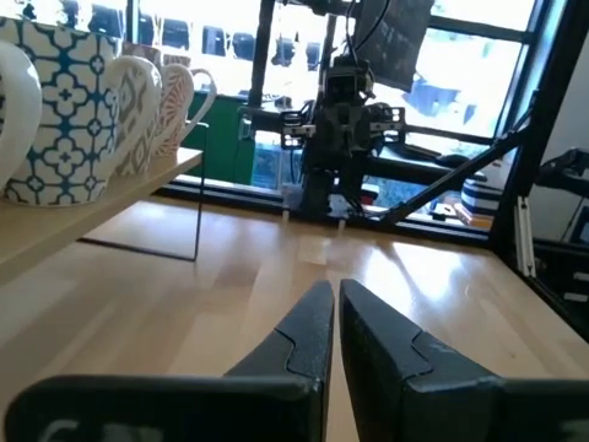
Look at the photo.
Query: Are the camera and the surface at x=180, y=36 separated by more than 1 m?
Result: yes
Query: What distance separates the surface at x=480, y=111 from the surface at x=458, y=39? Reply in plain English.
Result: Going straight from the surface at x=480, y=111 to the surface at x=458, y=39 covers 0.61 m.
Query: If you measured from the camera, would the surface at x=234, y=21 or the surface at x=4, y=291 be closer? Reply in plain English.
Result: Of the surface at x=234, y=21 and the surface at x=4, y=291, the lower depth value goes to the surface at x=4, y=291.
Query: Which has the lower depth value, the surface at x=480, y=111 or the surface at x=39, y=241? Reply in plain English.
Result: Of the surface at x=480, y=111 and the surface at x=39, y=241, the one in front from the camera's view is the surface at x=39, y=241.
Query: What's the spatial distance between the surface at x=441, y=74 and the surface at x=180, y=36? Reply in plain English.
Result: Going straight from the surface at x=441, y=74 to the surface at x=180, y=36 covers 2.09 m.
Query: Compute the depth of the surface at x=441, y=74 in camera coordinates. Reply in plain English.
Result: The distance between the camera and the surface at x=441, y=74 comes out to 3.28 m.
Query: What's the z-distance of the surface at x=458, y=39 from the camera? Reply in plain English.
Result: The camera sees the surface at x=458, y=39 at a depth of 3.19 m.
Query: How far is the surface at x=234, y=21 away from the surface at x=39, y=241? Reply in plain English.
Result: Measured in 3D, the distance from the surface at x=234, y=21 to the surface at x=39, y=241 is 3.10 m.
